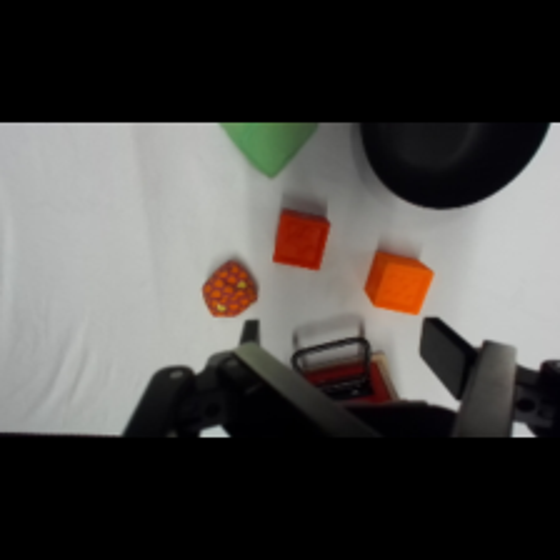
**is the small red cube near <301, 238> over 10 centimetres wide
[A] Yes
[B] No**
B

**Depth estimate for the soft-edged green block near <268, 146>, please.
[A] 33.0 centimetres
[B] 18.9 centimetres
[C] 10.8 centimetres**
A

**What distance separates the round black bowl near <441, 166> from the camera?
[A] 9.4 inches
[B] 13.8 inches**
B

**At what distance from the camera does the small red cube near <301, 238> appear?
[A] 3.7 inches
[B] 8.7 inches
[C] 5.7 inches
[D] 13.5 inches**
D

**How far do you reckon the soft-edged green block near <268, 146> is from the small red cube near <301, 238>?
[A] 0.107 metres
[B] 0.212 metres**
A

